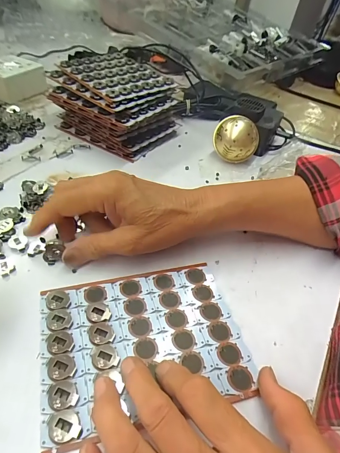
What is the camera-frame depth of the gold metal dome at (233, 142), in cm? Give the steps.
Edges: (236, 114), (236, 163)
Physical size across the view ≈ 6.7 cm
Size in pixels = 163 - 114 = 49 px
Focal length ≈ 290 px
Distance from the camera = focal length × physical size / size in pixels = 290 × 6.7 / 49 = 39.7 cm
